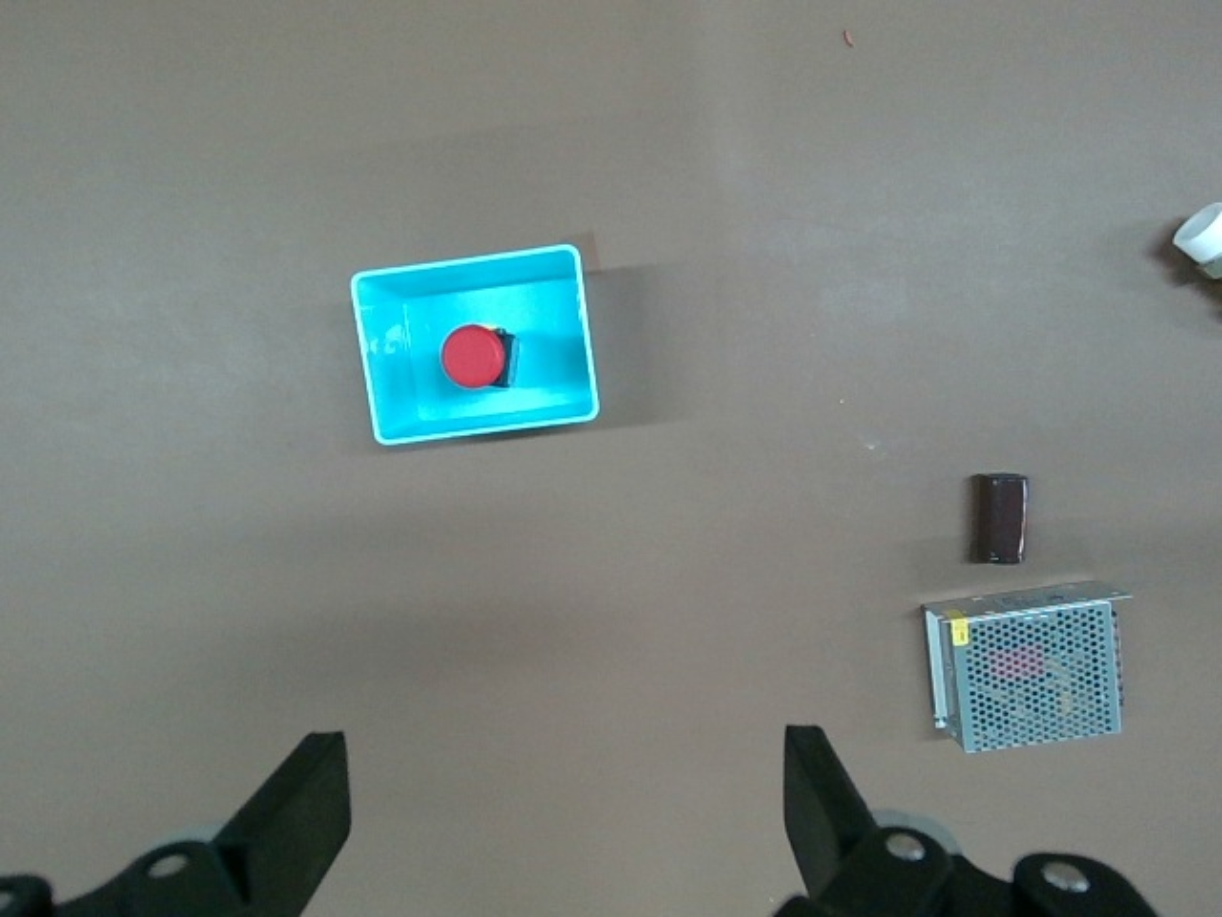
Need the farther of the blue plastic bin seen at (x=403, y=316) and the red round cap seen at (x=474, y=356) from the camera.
the blue plastic bin
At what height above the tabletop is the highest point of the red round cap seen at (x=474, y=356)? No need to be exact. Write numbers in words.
three inches
